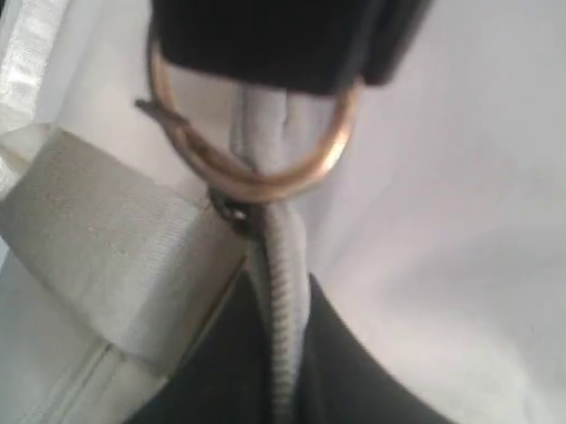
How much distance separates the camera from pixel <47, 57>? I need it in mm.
273

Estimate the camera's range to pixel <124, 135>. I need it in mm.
274

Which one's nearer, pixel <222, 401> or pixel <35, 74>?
pixel <222, 401>

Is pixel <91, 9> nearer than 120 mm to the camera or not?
No.

